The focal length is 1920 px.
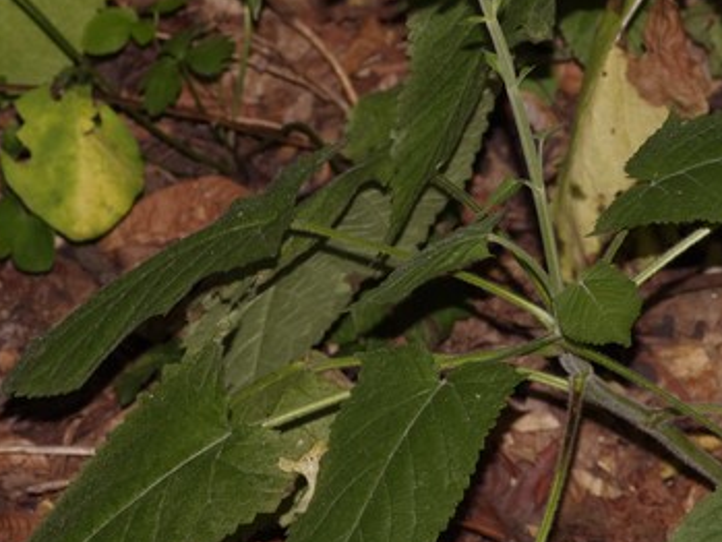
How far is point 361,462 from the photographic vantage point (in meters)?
2.46

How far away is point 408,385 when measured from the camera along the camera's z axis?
2.53 meters

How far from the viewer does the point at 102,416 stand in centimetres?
331

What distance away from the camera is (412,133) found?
2817 millimetres

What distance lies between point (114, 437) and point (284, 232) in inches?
16.7

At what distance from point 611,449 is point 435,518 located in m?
0.90

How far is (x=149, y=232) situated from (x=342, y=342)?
0.58 m

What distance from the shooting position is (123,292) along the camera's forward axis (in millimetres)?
2682

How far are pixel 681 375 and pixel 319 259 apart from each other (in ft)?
2.29

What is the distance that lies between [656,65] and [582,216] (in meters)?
0.32

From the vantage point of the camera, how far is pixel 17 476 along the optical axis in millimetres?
3263

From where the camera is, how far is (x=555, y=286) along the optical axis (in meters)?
2.71

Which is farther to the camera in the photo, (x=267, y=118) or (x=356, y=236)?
(x=267, y=118)

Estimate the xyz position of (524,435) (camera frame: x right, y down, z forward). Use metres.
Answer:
(0.28, 0.28, 3.26)

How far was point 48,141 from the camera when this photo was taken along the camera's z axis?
3440 millimetres

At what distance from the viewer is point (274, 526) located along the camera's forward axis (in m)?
3.08

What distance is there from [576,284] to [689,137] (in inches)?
10.2

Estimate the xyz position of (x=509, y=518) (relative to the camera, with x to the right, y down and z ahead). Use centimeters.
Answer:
(25, 41, 317)

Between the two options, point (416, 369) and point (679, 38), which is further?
point (679, 38)

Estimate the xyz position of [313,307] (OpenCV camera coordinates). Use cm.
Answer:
(-7, 6, 301)

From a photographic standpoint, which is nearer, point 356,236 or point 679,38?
point 356,236
